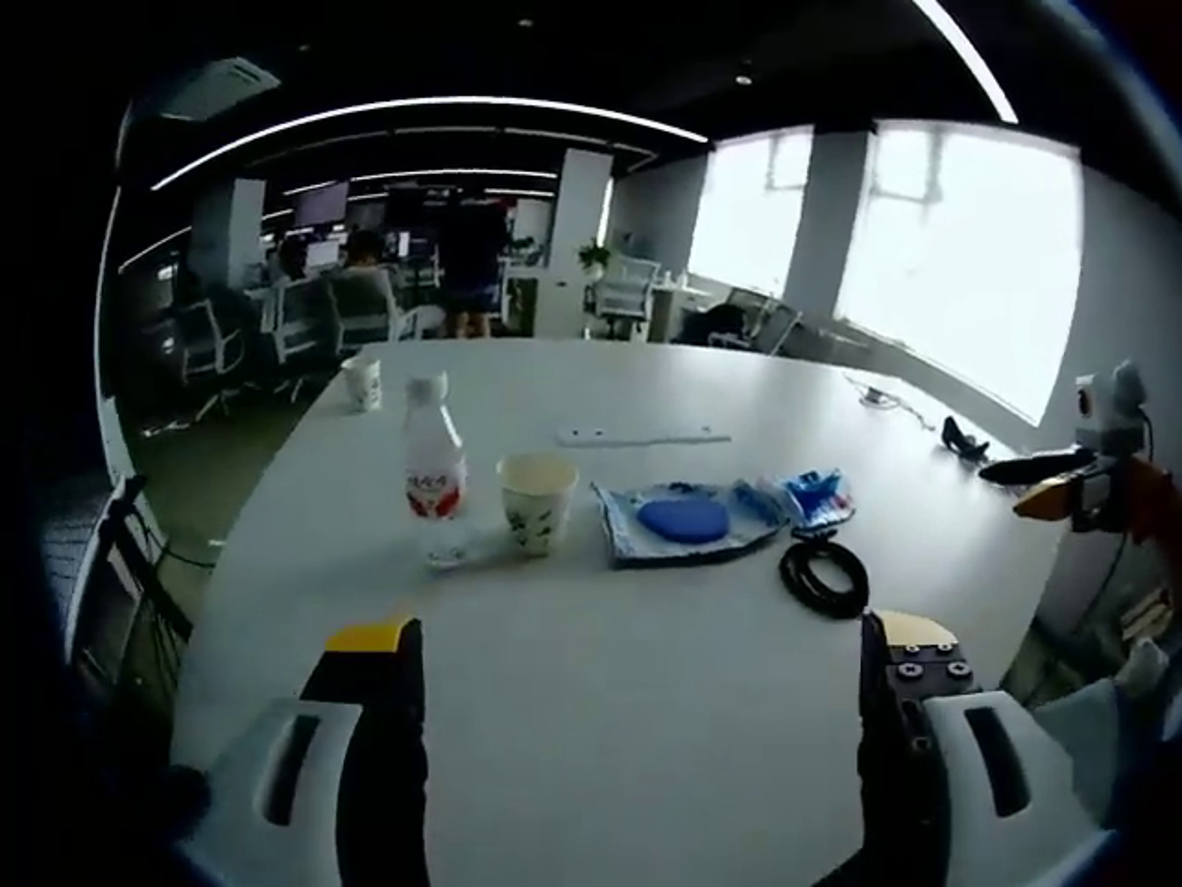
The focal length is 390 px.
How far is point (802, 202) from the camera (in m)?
2.607
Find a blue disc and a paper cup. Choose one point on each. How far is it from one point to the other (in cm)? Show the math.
Blue disc: at (695, 522), depth: about 42.0 cm
Paper cup: at (540, 481), depth: about 36.7 cm
Difference across the image: about 16.4 cm
Depth difference = 42.0 - 36.7 = 5.3 cm
Distance = sqrt(difference across the image^2 + depth difference^2) = sqrt(16.4^2 + 5.3^2) = 17.2 cm
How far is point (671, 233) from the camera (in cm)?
443.6
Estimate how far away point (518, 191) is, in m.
4.809
